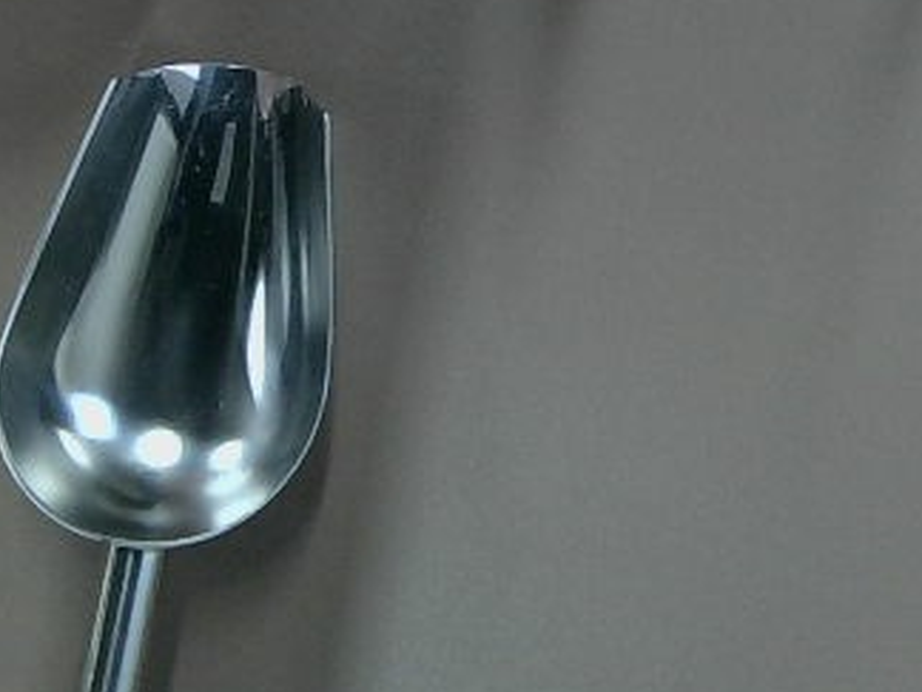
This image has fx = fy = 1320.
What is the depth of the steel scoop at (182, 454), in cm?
37.8
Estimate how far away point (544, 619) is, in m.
0.420
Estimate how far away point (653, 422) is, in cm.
42.3
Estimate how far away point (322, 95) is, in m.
0.429
